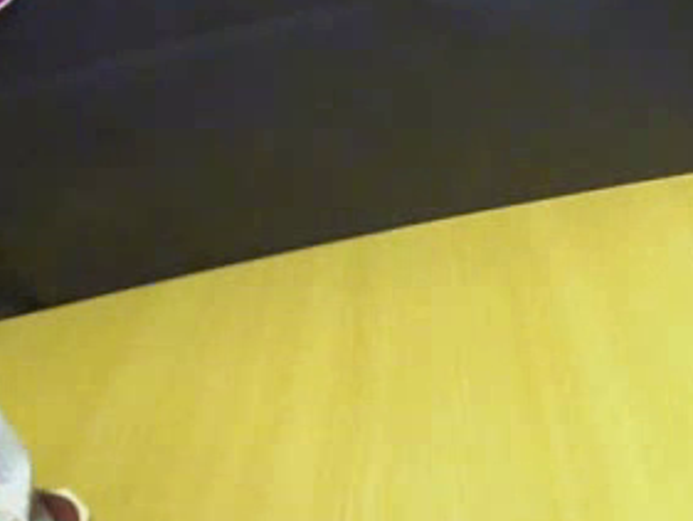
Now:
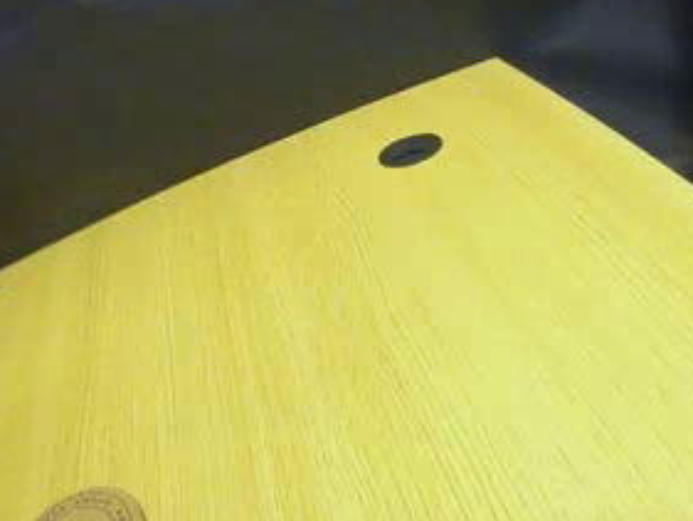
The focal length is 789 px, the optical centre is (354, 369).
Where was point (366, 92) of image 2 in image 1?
[686, 160]
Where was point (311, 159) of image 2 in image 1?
[623, 223]
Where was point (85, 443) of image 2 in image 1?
[351, 498]
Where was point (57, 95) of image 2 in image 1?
[372, 90]
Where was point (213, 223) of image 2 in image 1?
[515, 269]
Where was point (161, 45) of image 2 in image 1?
[498, 62]
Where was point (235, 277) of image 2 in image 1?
[544, 341]
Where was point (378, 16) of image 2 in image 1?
out of view
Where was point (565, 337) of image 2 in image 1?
out of view
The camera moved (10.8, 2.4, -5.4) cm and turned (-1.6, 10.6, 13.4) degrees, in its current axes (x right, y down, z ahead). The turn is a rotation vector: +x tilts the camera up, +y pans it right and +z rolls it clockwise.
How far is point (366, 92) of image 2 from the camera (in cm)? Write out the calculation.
Match in image 1: (686, 160)
Lens distortion: too large to triangulate
Estimated depth ≈ 72.1 cm
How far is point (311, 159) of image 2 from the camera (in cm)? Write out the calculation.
Match in image 1: (623, 223)
Lens distortion: too large to triangulate
Estimated depth ≈ 68.4 cm
